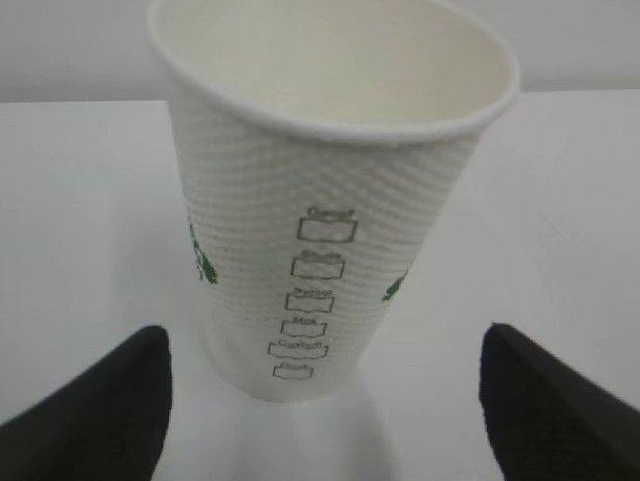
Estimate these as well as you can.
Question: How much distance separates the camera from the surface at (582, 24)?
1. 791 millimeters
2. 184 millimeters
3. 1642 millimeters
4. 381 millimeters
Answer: 4.

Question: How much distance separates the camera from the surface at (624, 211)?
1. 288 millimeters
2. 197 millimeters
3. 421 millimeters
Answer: 1.

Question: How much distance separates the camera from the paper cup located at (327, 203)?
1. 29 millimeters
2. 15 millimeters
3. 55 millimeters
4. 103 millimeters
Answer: 4.

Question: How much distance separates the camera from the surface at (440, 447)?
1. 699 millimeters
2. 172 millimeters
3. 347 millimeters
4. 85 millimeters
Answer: 2.

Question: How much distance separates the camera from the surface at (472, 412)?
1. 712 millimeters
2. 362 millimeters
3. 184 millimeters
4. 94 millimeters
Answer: 3.

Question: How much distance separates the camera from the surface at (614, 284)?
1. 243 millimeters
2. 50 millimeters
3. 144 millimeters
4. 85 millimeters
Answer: 1.

